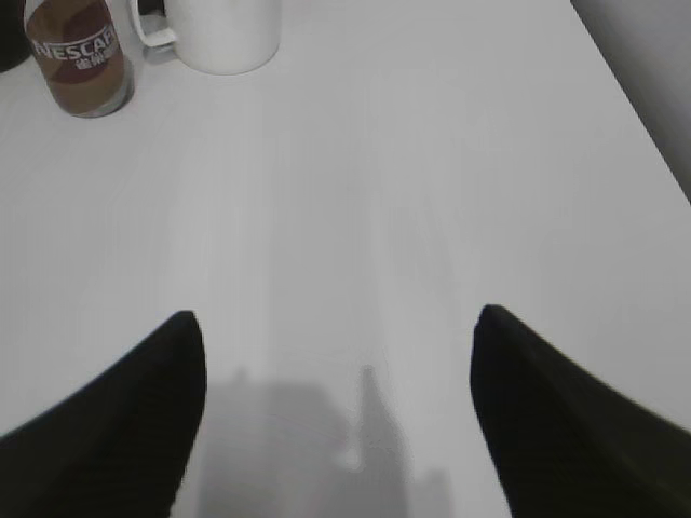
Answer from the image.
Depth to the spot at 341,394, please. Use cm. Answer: 27.4 centimetres
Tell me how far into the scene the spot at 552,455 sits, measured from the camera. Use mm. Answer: 82 millimetres
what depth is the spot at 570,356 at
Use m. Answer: 0.293 metres
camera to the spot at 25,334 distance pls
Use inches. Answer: 11.2 inches
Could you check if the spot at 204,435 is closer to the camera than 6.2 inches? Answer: No
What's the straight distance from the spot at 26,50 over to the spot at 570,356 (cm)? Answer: 43.5 centimetres
